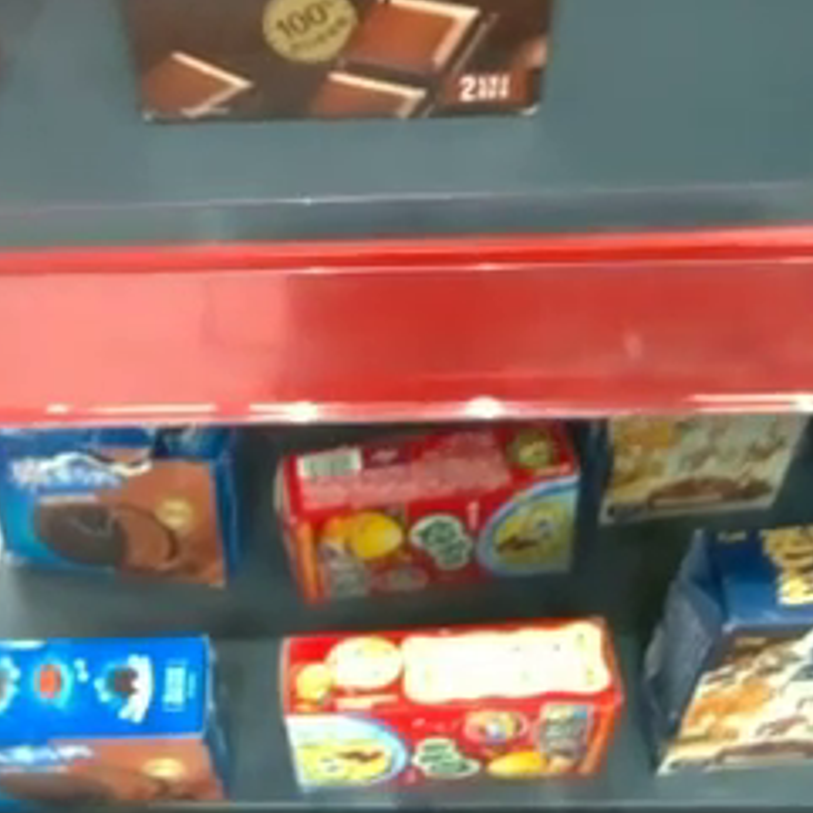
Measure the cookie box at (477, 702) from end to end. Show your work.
Physical size ≈ 14.9 cm
Opposite edges: (284, 712), (618, 696)
Apparent size = √((618 − 284)² + (712 − 696)²) = 334 px
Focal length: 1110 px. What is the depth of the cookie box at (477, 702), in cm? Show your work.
Distance from the camera = focal length × physical size ÷ apparent size = 1110 × 14.9 ÷ 334 = 49.5 cm
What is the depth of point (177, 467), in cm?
55.8
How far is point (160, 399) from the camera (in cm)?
24.0
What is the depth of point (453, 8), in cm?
22.5
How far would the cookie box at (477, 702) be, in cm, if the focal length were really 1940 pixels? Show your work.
Distance from the camera = focal length × physical size ÷ apparent size = 1940 × 14.9 ÷ 334 = 86.5 cm
